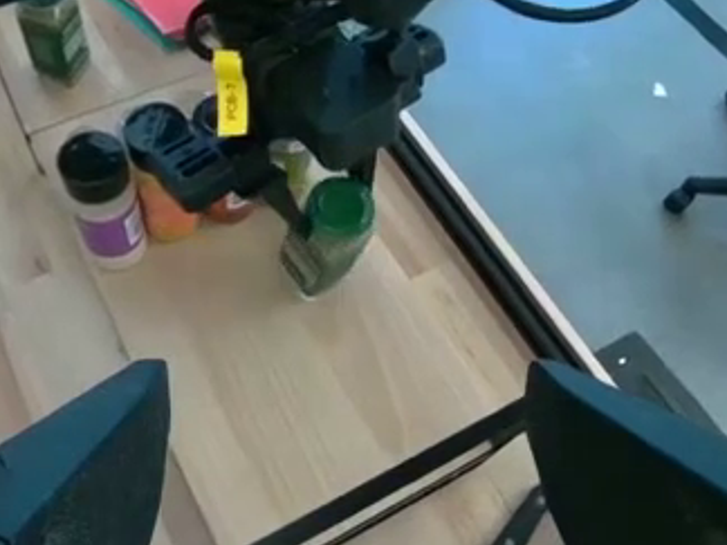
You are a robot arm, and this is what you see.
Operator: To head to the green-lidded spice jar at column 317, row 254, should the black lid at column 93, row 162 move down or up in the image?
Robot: Down
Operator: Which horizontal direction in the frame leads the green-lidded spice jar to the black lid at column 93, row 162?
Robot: Left
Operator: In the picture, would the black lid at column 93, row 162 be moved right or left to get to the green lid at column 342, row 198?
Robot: Right
